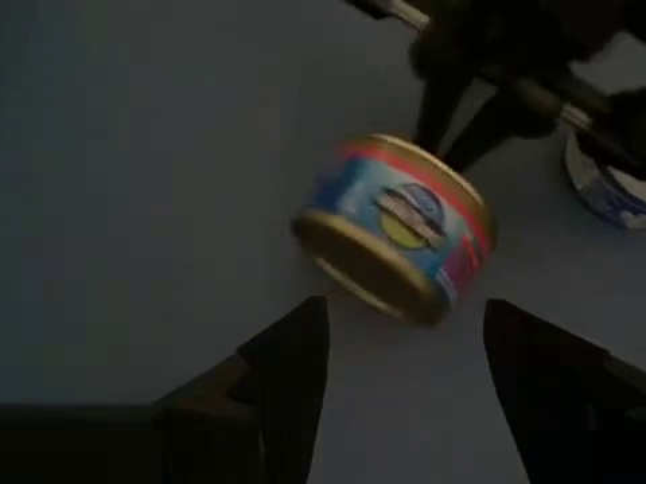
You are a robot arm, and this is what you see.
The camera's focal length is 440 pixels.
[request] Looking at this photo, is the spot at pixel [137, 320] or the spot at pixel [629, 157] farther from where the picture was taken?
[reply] The spot at pixel [137, 320].
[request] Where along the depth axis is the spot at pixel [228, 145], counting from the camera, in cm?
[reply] Approx. 25.9 centimeters.
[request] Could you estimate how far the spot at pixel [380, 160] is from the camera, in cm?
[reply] Approx. 15.6 centimeters.
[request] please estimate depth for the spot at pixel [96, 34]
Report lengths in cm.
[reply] Approx. 28.0 centimeters.
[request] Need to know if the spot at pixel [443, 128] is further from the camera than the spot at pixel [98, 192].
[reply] No.
